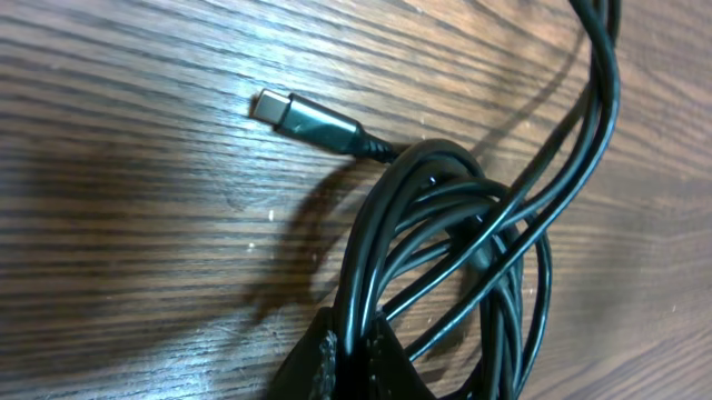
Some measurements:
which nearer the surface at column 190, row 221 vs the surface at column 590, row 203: the surface at column 190, row 221
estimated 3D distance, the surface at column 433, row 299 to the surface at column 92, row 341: 11 centimeters
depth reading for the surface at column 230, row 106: 10 centimeters
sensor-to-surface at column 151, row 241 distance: 9 centimeters
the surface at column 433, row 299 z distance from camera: 14 centimeters
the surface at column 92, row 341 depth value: 9 centimeters
